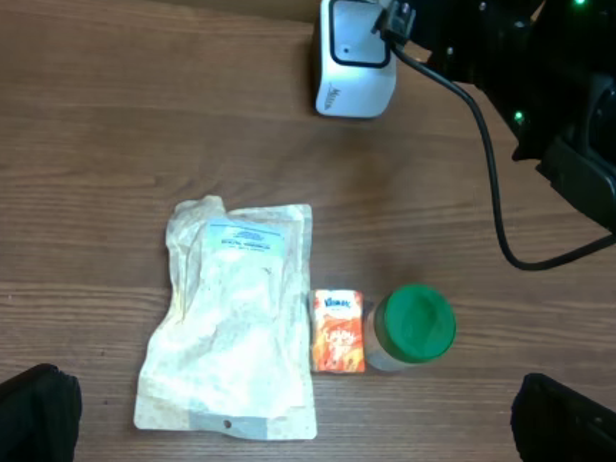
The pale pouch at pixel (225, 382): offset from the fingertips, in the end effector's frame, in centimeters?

Shift 6 centimeters left, 22 centimeters down and 23 centimeters forward.

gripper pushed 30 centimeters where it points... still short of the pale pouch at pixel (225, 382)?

no

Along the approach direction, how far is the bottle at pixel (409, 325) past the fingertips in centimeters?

Still 25 centimeters.

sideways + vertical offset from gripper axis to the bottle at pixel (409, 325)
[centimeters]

Aligning the claw with the bottle at pixel (409, 325) in gripper coordinates takes 10 centimeters right and 17 centimeters down.

